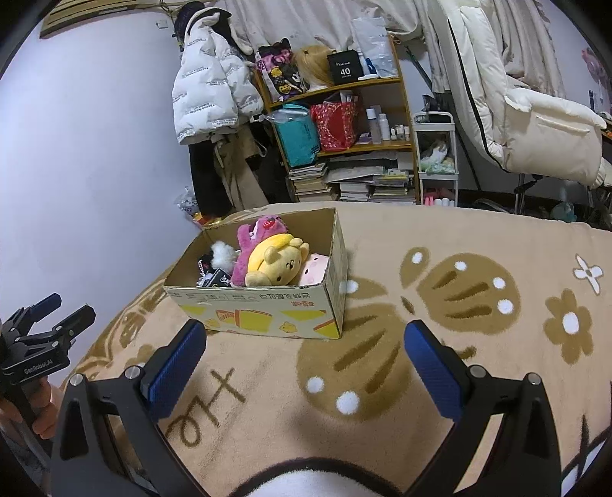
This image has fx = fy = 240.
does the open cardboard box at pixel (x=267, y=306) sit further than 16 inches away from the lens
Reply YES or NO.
NO

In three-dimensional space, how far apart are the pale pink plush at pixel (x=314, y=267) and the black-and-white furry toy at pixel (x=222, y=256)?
Approximately 6.0 inches

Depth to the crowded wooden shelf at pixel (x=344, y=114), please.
Approximately 37.8 inches

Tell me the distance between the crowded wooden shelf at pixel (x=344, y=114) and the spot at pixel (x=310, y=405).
Approximately 43.9 inches

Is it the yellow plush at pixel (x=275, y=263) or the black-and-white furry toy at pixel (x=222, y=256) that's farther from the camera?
The black-and-white furry toy

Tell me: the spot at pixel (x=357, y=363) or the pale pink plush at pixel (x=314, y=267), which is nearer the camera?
The spot at pixel (x=357, y=363)

